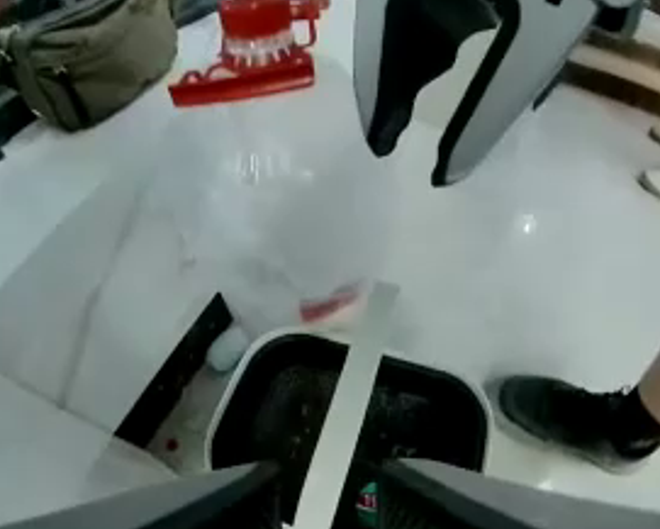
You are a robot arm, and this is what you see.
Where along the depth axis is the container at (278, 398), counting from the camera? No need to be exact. The camera is 0.45 m from the container at (278, 398).
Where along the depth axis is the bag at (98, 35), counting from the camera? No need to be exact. The camera is 0.37 m from the bag at (98, 35).
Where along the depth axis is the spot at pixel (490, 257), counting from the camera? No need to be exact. The camera is 0.78 m from the spot at pixel (490, 257).
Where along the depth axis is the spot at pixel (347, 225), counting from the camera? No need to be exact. The camera is 0.41 m from the spot at pixel (347, 225).
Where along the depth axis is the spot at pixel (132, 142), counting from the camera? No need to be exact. The camera is 0.42 m from the spot at pixel (132, 142).
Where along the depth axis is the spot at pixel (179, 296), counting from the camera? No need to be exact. The camera is 0.54 m from the spot at pixel (179, 296).
